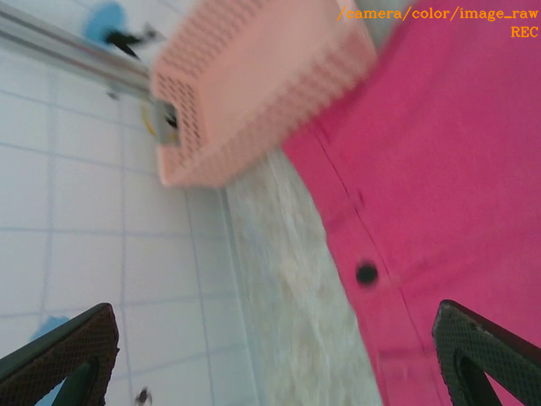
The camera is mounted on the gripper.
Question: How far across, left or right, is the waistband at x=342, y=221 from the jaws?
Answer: Right 68 millimetres

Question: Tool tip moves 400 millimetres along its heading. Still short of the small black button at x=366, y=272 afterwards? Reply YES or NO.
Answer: NO

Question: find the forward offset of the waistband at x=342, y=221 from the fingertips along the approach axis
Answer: 211 millimetres

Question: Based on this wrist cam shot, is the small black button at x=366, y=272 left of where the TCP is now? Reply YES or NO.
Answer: NO

